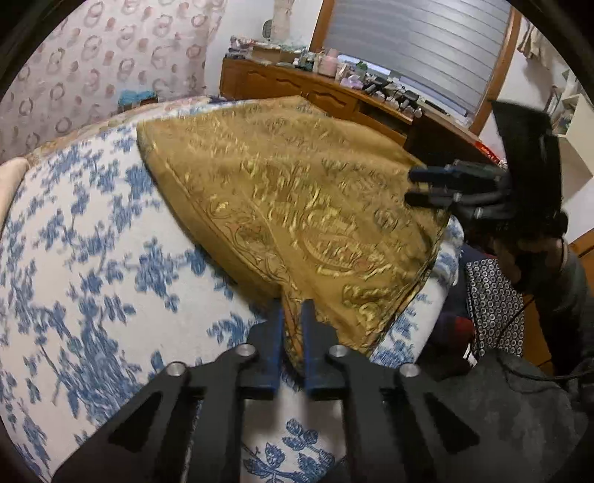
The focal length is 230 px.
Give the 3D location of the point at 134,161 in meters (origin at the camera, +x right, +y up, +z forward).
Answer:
(-0.195, 0.104, 0.212)

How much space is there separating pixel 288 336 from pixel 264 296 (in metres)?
0.034

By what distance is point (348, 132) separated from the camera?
0.926 feet

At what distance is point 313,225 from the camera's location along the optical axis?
0.571ft

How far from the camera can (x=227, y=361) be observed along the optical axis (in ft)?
0.236

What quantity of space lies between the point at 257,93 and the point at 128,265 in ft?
6.372

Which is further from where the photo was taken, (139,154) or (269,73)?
(269,73)

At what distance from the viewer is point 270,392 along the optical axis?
66 mm

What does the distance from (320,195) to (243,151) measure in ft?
0.349

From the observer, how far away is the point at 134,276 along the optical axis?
131 millimetres

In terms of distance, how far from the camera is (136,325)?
11.1 cm

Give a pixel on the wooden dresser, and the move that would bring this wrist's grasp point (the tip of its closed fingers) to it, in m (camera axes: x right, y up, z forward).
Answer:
(297, 84), offset (0.021, 1.171, 1.167)

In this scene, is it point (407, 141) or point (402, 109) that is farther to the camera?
point (402, 109)

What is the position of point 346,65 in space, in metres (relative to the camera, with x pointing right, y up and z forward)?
(0.376, 1.311, 1.234)

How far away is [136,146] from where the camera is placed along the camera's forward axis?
23.2cm

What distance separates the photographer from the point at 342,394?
66mm

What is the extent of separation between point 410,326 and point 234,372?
0.135 m

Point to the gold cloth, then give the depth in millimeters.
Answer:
[297,208], 181 millimeters
